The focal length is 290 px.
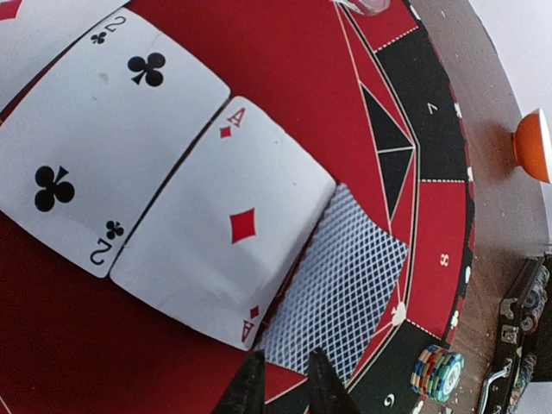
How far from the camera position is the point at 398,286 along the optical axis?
0.532 feet

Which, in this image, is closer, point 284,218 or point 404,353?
point 284,218

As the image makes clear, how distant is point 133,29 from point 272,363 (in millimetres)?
148

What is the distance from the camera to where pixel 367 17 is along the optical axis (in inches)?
6.15

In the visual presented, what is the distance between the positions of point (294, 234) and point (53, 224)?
92 millimetres

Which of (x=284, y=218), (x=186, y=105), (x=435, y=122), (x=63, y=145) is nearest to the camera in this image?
(x=63, y=145)

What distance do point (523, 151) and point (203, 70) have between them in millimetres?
439

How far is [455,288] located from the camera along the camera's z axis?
208 millimetres

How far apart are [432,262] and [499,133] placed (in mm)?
259

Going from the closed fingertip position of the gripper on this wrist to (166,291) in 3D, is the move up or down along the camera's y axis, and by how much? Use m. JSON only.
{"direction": "up", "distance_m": 0.026}

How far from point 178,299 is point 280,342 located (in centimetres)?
4.7

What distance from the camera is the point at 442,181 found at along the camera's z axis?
0.195 metres

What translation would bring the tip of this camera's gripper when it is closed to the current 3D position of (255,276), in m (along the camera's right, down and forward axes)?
(-0.012, -0.028, 0.018)

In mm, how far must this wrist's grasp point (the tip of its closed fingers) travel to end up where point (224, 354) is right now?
27

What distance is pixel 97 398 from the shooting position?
77 mm

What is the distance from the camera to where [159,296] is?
91 mm

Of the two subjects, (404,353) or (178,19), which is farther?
(404,353)

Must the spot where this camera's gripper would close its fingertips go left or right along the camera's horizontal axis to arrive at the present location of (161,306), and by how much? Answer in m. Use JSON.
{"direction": "left", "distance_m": 0.044}

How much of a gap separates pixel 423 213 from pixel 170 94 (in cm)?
16.3

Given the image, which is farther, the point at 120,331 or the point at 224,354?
the point at 224,354

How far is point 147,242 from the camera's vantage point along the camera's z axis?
0.297ft

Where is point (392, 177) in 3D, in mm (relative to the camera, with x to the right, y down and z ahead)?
(63, -22, 160)

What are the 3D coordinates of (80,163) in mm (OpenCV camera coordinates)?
(-67, -17, 78)

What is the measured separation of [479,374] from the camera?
0.278 m

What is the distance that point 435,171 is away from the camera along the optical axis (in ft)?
0.618

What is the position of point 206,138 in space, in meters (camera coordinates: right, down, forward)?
(-0.029, -0.028, 0.102)

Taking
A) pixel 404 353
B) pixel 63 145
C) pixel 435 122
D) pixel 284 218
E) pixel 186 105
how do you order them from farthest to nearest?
pixel 435 122 → pixel 404 353 → pixel 284 218 → pixel 186 105 → pixel 63 145
